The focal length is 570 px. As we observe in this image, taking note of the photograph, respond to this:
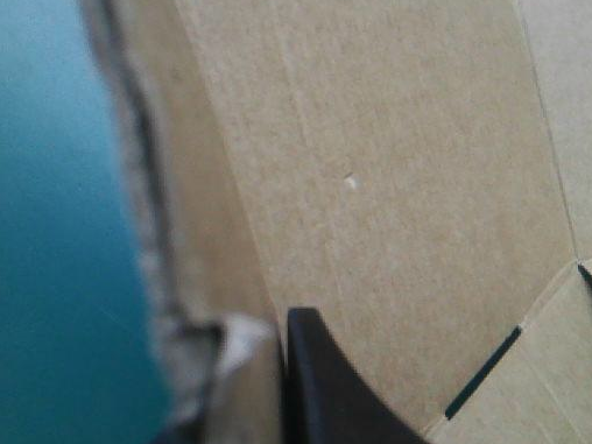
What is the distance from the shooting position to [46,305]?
29.1 cm

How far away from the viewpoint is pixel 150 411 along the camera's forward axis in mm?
287

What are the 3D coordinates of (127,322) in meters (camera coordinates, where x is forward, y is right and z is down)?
(0.289, -0.085, 0.050)

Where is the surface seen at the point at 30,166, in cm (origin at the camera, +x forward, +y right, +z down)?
(29.5, -13.7, -2.9)

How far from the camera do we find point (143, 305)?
289 mm

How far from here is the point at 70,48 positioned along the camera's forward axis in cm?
29.8

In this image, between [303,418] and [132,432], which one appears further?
[132,432]

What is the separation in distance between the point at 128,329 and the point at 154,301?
19 mm

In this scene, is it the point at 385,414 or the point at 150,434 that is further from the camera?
the point at 150,434

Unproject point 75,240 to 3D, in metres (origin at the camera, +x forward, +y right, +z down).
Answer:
(0.292, -0.113, 0.010)

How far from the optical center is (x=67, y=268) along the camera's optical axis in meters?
0.291

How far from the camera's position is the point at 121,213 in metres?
0.293

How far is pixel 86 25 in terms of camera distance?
0.293 m

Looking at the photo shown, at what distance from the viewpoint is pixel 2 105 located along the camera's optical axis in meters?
0.297

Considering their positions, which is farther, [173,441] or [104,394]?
[104,394]

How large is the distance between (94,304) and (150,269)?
33 millimetres

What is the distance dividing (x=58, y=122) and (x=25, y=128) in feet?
0.059

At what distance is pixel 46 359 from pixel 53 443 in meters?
0.041

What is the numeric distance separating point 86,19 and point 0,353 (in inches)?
6.95

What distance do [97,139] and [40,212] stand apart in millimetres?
48

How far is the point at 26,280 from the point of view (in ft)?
0.957
